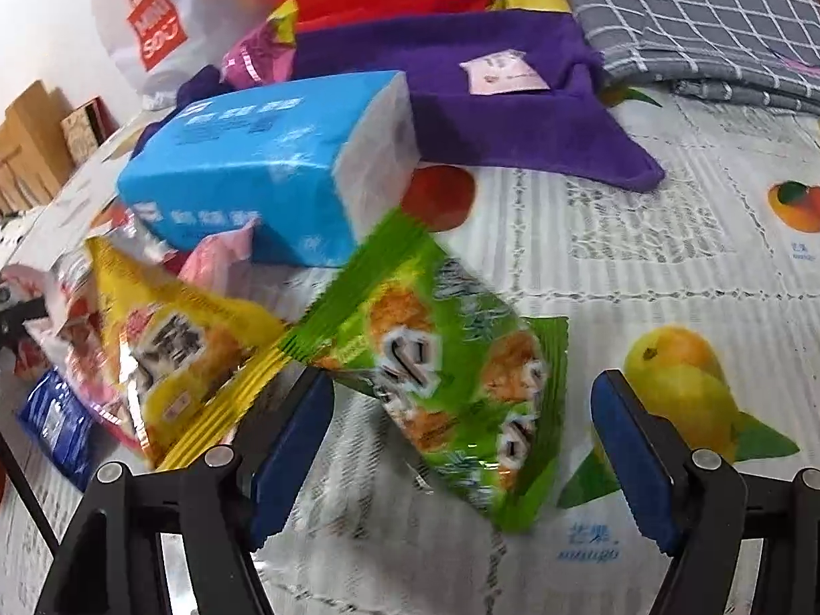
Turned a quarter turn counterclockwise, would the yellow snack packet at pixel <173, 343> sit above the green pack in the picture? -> no
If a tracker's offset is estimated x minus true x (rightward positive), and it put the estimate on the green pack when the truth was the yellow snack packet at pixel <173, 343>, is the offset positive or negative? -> positive
